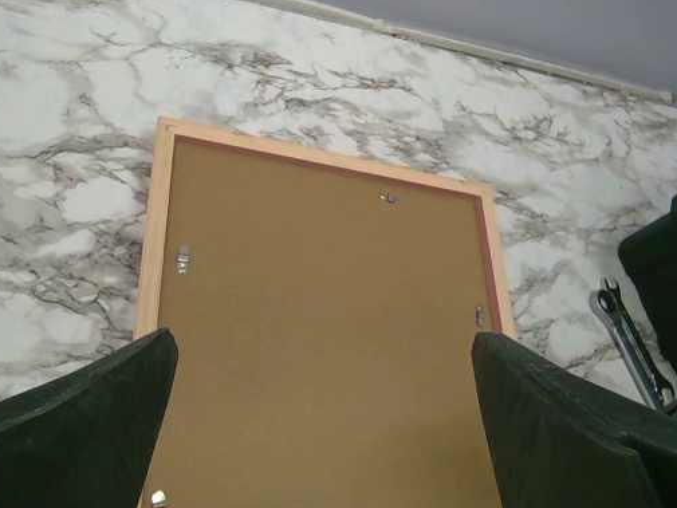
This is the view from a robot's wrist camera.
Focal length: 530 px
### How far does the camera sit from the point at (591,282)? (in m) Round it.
Roughly 0.59 meters.

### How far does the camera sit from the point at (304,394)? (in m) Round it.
Roughly 0.40 meters.

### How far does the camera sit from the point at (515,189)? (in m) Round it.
Roughly 0.60 meters.

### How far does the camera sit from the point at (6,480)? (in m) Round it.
Roughly 0.07 meters.

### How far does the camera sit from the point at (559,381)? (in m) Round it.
Roughly 0.10 meters.

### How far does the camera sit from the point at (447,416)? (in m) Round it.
Roughly 0.44 meters.

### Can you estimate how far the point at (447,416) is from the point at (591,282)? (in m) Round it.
Roughly 0.27 meters.

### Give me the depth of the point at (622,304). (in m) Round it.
Roughly 0.58 meters.

